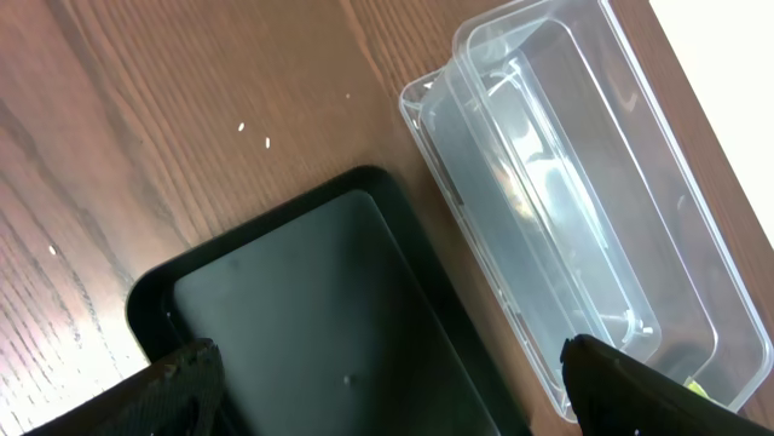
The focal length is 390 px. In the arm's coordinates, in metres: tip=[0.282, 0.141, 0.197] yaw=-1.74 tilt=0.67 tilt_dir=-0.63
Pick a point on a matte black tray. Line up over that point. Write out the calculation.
Matte black tray: at (316, 291)
Spot straight below the gripper: (295, 299)
Error right in the picture: about 0.015 m
Error up in the picture: about 0.006 m
Picture right, in the arm's axes = (cos(yaw), sin(yaw)) = (cos(-1.74), sin(-1.74)) = (-0.168, -0.986)
Picture up, in the arm's axes = (-sin(yaw), cos(yaw)) = (0.986, -0.168)
Move = error right * picture right + error up * picture up = 0.015 * (-0.168, -0.986) + 0.006 * (0.986, -0.168) = (0.003, -0.016) m
Goal = tip + move = (0.282, 0.141) + (0.003, -0.016) = (0.285, 0.125) m
Distance to move = sqrt(0.003^2 + (-0.016)^2) = 0.016 m
Lined up to begin with (within 0.02 m)? 0.016 < 0.02, so yes
